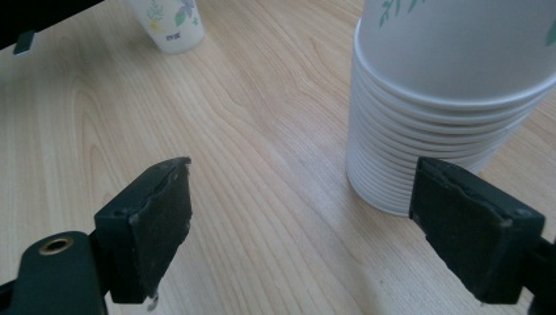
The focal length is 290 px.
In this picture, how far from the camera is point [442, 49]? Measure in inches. 3.1 inches
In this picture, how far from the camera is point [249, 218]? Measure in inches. 7.5 inches
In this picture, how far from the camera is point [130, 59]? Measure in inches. 12.3 inches
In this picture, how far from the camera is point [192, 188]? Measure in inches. 8.4 inches
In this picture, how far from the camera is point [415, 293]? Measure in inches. 6.0 inches
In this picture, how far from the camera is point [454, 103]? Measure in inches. 3.6 inches
